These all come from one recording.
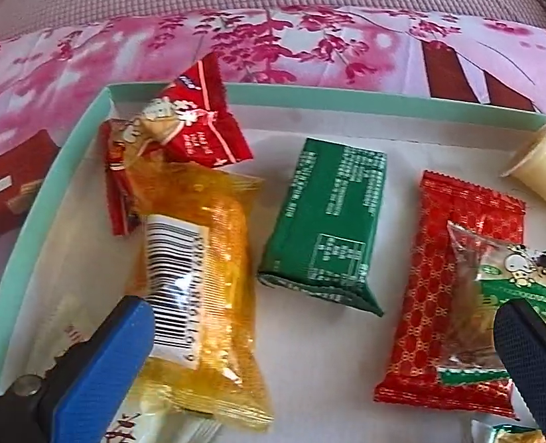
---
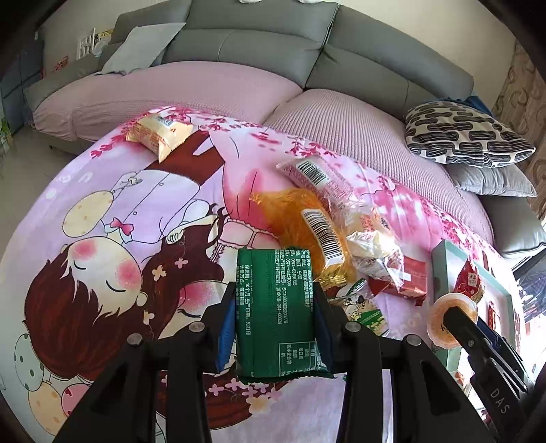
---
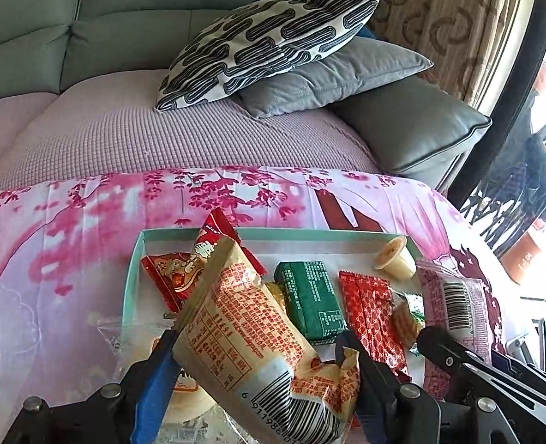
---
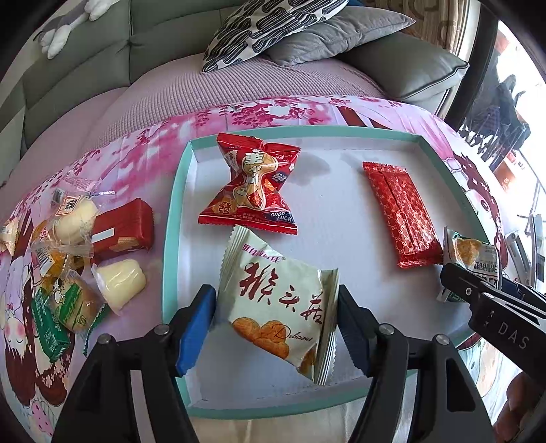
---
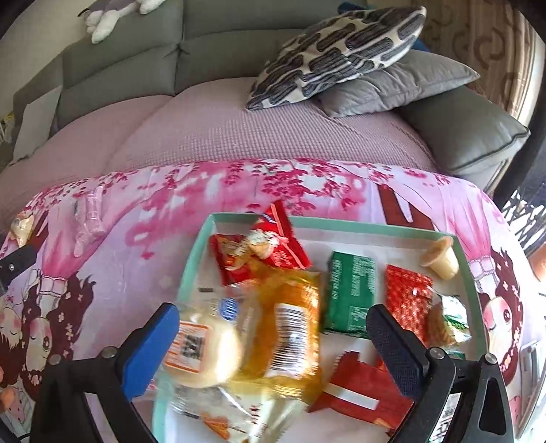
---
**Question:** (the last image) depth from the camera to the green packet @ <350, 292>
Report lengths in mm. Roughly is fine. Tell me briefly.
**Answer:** Roughly 168mm from the viewpoint.

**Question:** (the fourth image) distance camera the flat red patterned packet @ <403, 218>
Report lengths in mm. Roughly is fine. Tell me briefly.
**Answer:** Somewhere near 159mm.

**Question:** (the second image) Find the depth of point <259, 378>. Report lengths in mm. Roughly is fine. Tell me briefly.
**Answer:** Roughly 86mm.

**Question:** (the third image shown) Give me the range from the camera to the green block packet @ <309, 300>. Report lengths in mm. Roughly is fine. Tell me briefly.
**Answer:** 212mm.

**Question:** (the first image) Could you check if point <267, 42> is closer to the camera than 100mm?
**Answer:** No

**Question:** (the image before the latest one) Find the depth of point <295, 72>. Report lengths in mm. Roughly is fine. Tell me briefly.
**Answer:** Roughly 330mm.

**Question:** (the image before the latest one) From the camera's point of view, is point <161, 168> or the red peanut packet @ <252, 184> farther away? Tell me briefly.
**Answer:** Point <161, 168> sits farther back.

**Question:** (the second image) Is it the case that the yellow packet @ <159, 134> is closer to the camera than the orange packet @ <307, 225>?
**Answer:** No

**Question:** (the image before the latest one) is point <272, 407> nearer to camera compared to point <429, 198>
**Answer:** Yes

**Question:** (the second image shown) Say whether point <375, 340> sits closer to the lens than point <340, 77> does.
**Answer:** Yes

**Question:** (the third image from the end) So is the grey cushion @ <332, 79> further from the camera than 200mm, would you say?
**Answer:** Yes

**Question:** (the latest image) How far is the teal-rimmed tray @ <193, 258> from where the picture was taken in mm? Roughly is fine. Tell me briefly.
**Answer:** I'd say 191mm.

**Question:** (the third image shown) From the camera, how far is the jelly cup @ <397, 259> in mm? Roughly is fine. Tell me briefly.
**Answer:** Estimated at 269mm.

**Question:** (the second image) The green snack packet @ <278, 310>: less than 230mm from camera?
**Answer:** Yes

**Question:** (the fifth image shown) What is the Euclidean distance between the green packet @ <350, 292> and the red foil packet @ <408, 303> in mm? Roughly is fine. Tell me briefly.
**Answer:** Straight line: 68mm.

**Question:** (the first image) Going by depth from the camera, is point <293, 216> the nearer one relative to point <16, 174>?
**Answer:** Yes

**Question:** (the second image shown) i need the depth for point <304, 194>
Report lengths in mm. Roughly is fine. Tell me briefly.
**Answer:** Estimated at 183mm.

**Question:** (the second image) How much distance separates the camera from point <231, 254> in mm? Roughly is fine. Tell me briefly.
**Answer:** Its depth is about 180mm.

